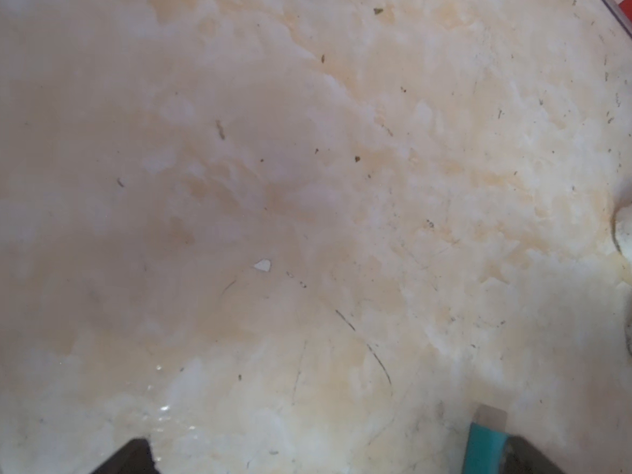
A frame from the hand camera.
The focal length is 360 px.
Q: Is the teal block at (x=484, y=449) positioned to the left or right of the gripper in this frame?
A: Right for the teal block at (x=484, y=449).
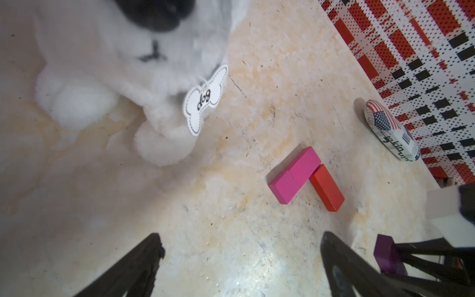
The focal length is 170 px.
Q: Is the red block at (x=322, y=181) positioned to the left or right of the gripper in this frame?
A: Right for the red block at (x=322, y=181).
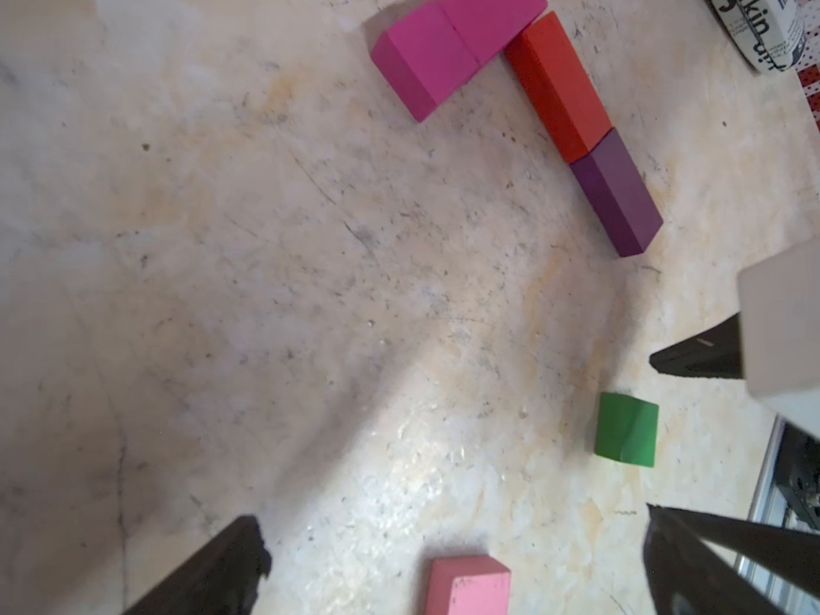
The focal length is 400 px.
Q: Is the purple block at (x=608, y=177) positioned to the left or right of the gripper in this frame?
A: Right for the purple block at (x=608, y=177).
